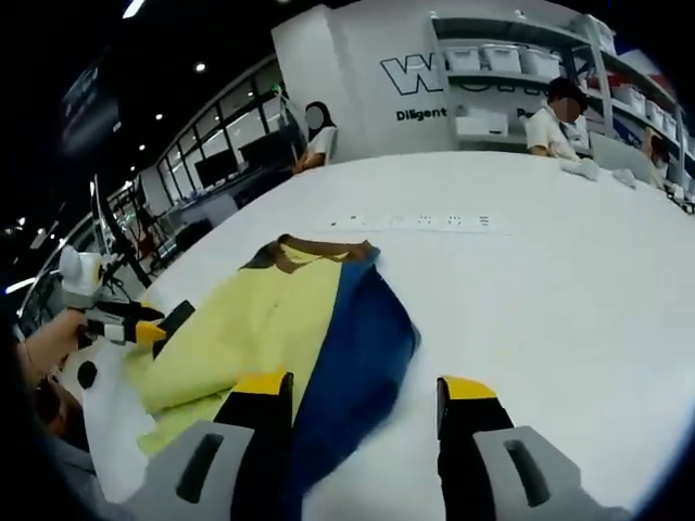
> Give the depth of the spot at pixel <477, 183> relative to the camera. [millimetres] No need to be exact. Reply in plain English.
Somewhere near 397mm.
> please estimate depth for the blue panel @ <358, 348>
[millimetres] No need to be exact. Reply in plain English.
Around 146mm.
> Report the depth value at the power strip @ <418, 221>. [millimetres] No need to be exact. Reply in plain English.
Roughly 312mm.
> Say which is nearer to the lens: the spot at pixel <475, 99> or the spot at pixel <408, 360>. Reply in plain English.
It's the spot at pixel <408, 360>.
